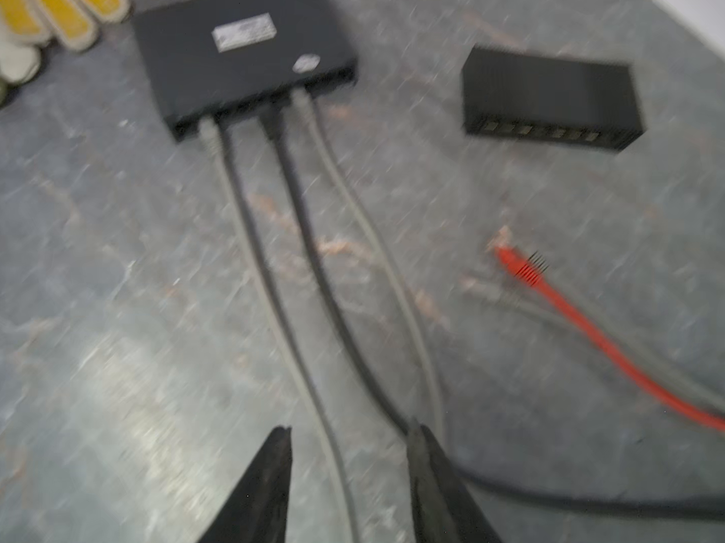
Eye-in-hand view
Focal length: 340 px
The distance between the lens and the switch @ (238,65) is 25.5 centimetres.
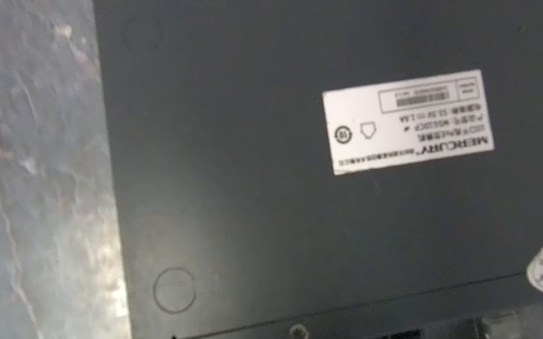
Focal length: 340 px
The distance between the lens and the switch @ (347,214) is 9.2 centimetres.
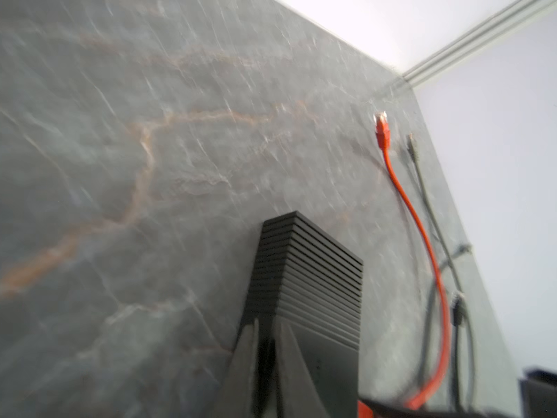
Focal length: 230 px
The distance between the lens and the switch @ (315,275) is 12.3 centimetres.
